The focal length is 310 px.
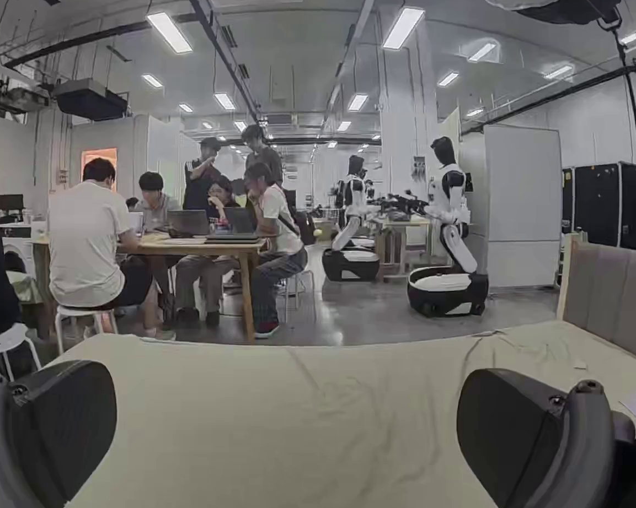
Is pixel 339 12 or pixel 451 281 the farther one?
pixel 339 12

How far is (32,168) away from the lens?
4.958 m

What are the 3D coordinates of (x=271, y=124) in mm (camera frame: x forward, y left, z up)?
(8408, 1298, 3727)

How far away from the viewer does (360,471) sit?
0.529 metres

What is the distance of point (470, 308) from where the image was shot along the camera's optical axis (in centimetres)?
254.2

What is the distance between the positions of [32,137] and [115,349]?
24.961 ft

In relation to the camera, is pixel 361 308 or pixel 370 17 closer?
pixel 361 308

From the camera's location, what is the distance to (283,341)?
7.189ft

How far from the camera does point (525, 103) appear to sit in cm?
676.9

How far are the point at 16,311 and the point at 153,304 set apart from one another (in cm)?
93.3

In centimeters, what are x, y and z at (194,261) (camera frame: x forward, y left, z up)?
(242.3, 100.1, -7.5)

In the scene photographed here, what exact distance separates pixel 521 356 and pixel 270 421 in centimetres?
84.5

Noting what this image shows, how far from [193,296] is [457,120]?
3.429 metres

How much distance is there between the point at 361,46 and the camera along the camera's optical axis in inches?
238.26

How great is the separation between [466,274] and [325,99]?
726.6 centimetres

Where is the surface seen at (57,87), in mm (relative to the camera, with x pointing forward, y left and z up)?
(4188, 5214, 3241)

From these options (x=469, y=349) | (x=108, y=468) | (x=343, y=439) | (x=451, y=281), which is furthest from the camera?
(x=451, y=281)

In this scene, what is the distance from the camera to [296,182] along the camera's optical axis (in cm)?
837.6

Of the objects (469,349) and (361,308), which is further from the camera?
(361,308)

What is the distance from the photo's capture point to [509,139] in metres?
2.773

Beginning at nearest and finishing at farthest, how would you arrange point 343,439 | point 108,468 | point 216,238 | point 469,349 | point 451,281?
point 108,468
point 343,439
point 469,349
point 216,238
point 451,281

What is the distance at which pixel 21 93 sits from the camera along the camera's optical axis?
382.2 centimetres

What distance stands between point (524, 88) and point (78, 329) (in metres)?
10.191
